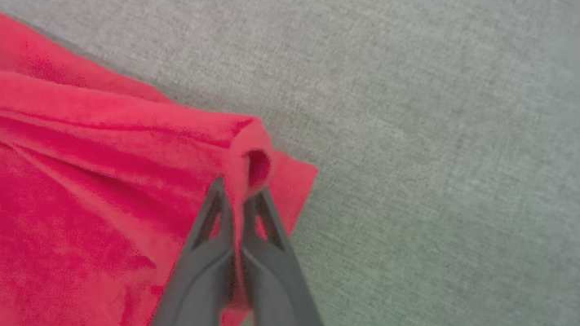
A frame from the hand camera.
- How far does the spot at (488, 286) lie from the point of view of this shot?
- 0.173 metres.
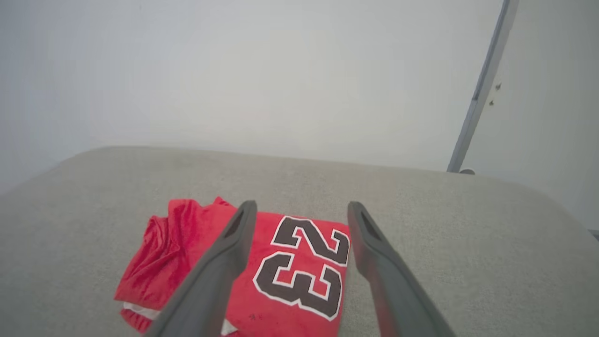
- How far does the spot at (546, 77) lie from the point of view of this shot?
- 0.452 metres.
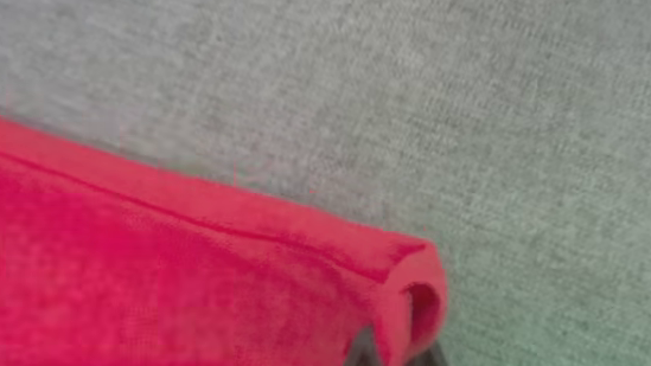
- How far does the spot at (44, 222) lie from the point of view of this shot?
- 0.124 metres.
